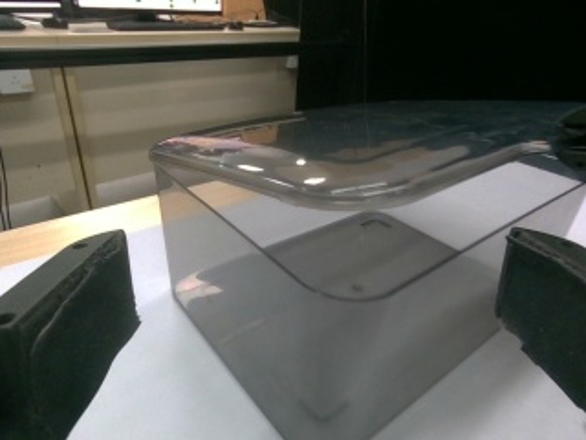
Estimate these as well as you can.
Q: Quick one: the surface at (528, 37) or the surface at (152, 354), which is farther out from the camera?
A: The surface at (528, 37), I'd say.
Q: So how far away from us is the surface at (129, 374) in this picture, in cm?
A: About 21.2 centimetres from the camera.
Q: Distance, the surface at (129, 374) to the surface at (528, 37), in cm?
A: I'd say 126.9 centimetres.
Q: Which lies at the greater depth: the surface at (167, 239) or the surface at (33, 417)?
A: The surface at (167, 239), by depth.
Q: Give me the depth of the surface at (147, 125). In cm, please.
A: Looks like 144.4 centimetres.
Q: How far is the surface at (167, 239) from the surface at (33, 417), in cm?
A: 18.9 centimetres
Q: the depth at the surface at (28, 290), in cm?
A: I'd say 6.4 centimetres.
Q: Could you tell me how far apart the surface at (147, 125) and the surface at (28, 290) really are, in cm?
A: Somewhere around 150.9 centimetres.
